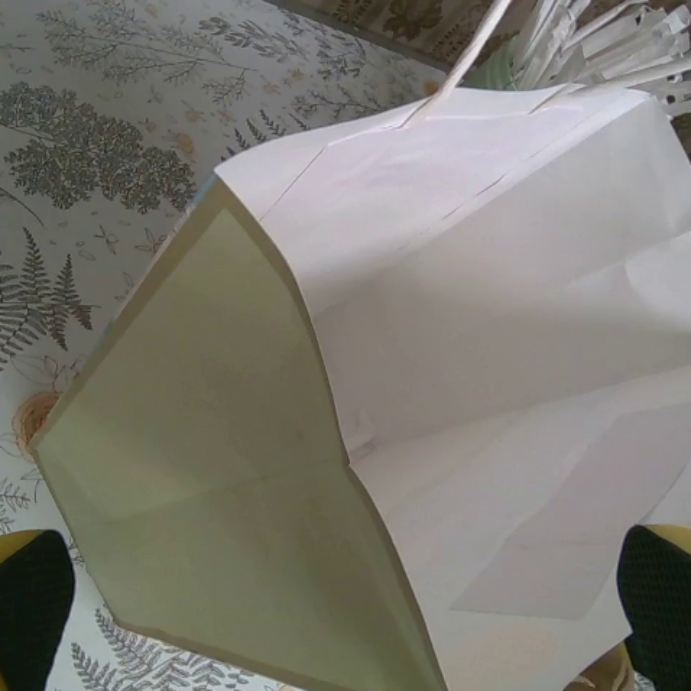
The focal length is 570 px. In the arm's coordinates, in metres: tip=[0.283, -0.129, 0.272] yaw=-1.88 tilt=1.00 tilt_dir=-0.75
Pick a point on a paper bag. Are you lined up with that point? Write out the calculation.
Paper bag: at (477, 404)
Spot straight below the gripper: (64, 582)
Gap right in the image ≈ 0.193 m
Gap up in the image ≈ 0.098 m
Image right, in the arm's axes = (cos(yaw), sin(yaw)) = (cos(-1.88), sin(-1.88)) = (-0.304, -0.953)
Image up, in the arm's axes = (-sin(yaw), cos(yaw)) = (0.953, -0.304)
Move = gap right · image right + gap up · image up = 0.193 · (-0.304, -0.953) + 0.098 · (0.953, -0.304) = (0.035, -0.214) m
Target = tip + move = (0.283, -0.129) + (0.035, -0.214) = (0.318, -0.343) m
Length of the move = √(0.035² + (-0.214)²) = 0.217 m
Lined up (within 0.02 m)? 0.217 ≥ 0.02, so no
